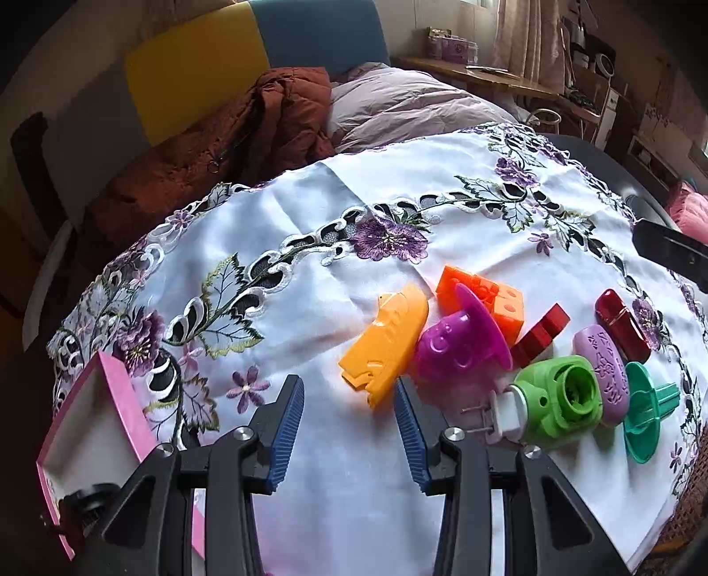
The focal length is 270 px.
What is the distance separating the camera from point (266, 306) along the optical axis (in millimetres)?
183

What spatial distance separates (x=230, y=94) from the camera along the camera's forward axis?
19.53 inches

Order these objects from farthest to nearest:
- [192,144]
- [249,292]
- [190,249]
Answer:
[192,144], [190,249], [249,292]

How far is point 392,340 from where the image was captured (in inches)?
5.52

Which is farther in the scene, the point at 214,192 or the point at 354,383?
the point at 214,192

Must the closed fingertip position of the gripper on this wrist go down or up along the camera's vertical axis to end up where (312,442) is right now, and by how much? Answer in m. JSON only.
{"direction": "down", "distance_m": 0.038}

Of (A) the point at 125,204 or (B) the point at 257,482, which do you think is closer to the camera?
(B) the point at 257,482

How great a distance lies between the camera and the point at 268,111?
0.381 metres

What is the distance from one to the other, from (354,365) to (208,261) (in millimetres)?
163

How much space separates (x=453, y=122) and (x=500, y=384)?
1.480 ft

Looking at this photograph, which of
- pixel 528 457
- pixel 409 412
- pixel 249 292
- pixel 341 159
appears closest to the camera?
pixel 528 457

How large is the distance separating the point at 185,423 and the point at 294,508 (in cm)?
9.5

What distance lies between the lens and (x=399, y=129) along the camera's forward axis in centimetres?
38.2

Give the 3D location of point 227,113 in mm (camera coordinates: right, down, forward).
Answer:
(-255, -413, 423)

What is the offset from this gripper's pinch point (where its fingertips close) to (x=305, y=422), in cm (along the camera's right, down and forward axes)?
(-2.4, 2.9, 1.2)

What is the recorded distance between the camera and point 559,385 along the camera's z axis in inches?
4.06

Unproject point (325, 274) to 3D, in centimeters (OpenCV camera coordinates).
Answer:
(-1.6, -2.6, 19.5)

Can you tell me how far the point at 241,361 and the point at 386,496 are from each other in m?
0.118

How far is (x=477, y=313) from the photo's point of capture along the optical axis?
0.125 metres

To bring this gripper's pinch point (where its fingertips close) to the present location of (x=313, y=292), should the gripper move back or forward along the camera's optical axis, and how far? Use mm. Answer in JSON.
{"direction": "forward", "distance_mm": 57}

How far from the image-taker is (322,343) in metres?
0.167

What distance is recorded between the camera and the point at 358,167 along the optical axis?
0.268 m

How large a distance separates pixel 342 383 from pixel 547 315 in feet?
0.435

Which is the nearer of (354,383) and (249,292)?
(354,383)

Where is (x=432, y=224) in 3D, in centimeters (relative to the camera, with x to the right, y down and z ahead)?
(7.2, -7.2, 21.6)

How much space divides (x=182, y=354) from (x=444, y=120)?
51.0cm

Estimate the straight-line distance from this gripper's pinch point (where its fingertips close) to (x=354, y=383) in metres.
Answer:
0.005
